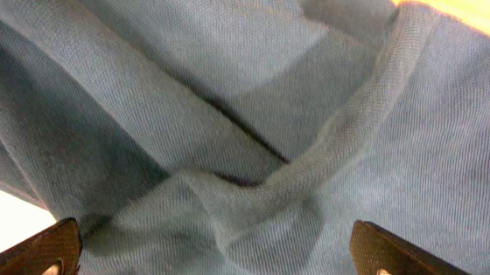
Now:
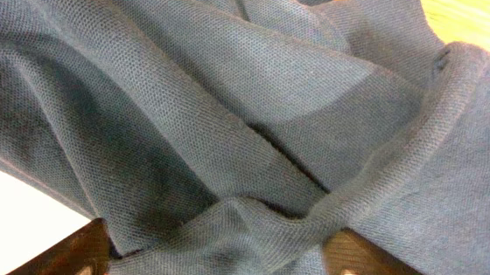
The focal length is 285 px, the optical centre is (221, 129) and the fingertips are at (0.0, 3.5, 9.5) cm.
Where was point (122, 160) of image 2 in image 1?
[63, 139]
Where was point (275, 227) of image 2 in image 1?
[228, 198]
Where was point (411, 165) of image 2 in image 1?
[367, 128]
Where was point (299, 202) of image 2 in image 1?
[254, 172]
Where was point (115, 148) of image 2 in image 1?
[56, 127]
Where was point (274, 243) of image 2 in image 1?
[227, 214]
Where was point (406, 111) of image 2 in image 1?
[359, 73]
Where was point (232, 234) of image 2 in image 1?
[184, 209]
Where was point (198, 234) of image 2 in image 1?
[148, 211]
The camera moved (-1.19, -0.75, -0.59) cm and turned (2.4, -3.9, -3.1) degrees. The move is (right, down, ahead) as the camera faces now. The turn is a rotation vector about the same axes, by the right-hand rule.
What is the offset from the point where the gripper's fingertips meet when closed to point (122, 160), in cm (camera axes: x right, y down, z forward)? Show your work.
Match in image 1: (63, 139)
Lens distortion: small
Corrected for the turn = (63, 139) rotated by (-2.4, 3.9, 3.1) degrees = (87, 143)
Parallax in x = 87 − 122 = -35 px
Pixels from centre = 87 − 221 = -134 px
Depth = (focal length × move right − pixels from centre × move ahead) / parallax = (285 × (-1.19) − (-134) × (-0.59)) / (-35) = (-339.15 − 79.06) / (-35) = -418.21 / (-35) = 11.9 cm
Right of the camera = (x − centre x) × depth / focal length = (122 − 221) × 11.9 / 285 = -4.1 cm
Down from the camera = (y − centre y) × depth / focal length = (160 − 129) × 11.9 / 285 = 1.3 cm
From the fingertips = (right, down, depth) − fingertips = (-4.1, 1.3, 11.9) − (0.0, 3.5, 9.5) = (-4.1, -2.2, 2.4) cm
Between the fingers? no
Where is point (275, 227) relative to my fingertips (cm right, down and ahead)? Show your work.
Match in image 1: (228, 198)
Lens distortion: small
Corrected for the turn = (228, 198) rotated by (-2.4, 3.9, 3.1) degrees = (244, 212)
Parallax in x = 244 − 275 = -31 px
Pixels from centre = 244 − 221 = 23 px
Depth = (focal length × move right − pixels from centre × move ahead) / parallax = (285 × (-1.19) − 23 × (-0.59)) / (-31) = (-339.15 − (-13.57)) / (-31) = -325.58 / (-31) = 10.5 cm
Right of the camera = (x − centre x) × depth / focal length = (275 − 221) × 10.5 / 285 = 2.0 cm
Down from the camera = (y − centre y) × depth / focal length = (227 − 129) × 10.5 / 285 = 3.6 cm
From the fingertips = (right, down, depth) − fingertips = (2.0, 3.6, 10.5) − (0.0, 3.5, 9.5) = (2.0, 0.1, 1.0) cm
Between the fingers? maybe
